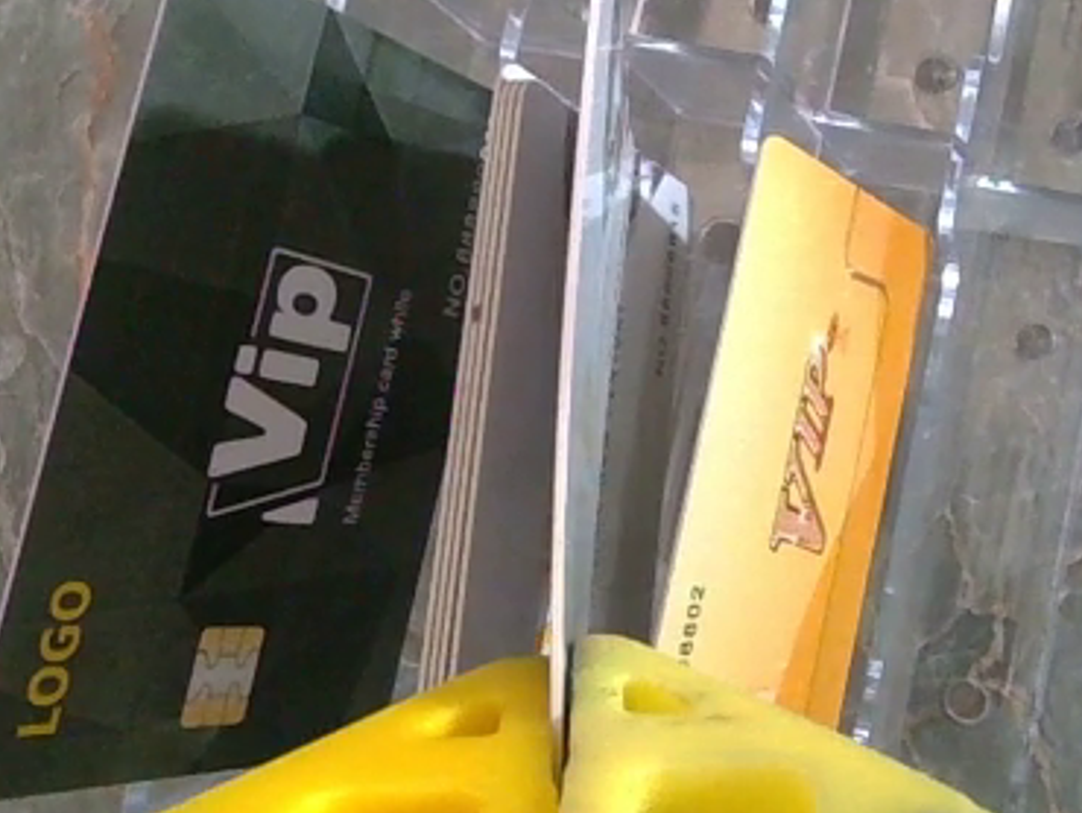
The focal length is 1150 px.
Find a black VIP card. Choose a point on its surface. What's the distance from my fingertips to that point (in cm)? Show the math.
Where the fingertips would meet: at (582, 706), depth ≈ 9.4 cm
Black VIP card: at (214, 577), depth ≈ 12.4 cm
Ahead = object depth - fingertip depth = 12.4 - 9.4 = 3.0 cm
Right of the fingertips ≈ -3.9 cm
Down from the fingertips ≈ -0.3 cm
Total distance = sqrt(ahead^2 + right^2 + down^2) = sqrt(3.0^2 + (-3.9)^2 + (-0.3)^2) = 4.9 cm
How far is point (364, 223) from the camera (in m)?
0.13
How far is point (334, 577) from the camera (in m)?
0.14
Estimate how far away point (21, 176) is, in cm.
25.6
